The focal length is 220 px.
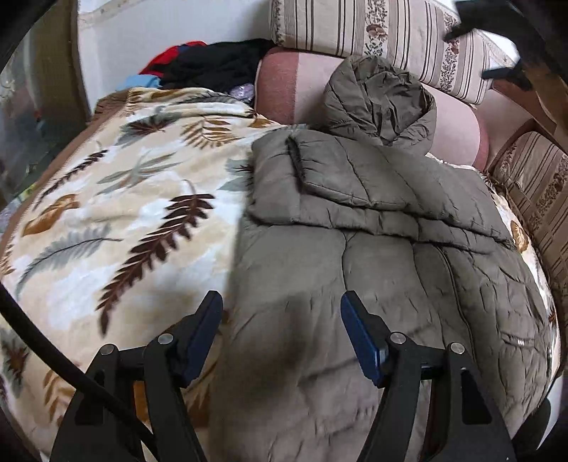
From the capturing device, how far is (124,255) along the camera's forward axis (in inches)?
8.36

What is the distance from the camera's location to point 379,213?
233 mm

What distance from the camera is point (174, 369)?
0.060m

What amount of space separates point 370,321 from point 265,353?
0.309ft

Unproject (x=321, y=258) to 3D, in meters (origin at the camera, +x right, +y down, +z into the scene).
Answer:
(0.037, 0.020, 0.208)

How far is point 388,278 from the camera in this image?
0.658 feet

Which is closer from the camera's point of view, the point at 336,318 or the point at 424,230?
the point at 336,318

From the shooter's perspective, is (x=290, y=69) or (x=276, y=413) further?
(x=290, y=69)

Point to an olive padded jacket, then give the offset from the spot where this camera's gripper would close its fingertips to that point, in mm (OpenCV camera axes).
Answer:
(408, 284), offset (132, 14, 68)

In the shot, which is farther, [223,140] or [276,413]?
[223,140]

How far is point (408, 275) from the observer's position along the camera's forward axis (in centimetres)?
20.7

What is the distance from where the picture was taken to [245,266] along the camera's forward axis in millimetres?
192

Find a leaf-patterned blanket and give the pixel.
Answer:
(125, 214)

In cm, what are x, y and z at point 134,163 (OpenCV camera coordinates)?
(-28.3, -14.1, 32.9)

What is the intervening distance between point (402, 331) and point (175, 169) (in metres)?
0.363

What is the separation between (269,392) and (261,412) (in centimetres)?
1.7

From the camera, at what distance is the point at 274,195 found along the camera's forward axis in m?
0.230

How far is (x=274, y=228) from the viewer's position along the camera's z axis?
0.224 metres

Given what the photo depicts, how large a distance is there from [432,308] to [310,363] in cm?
14.2
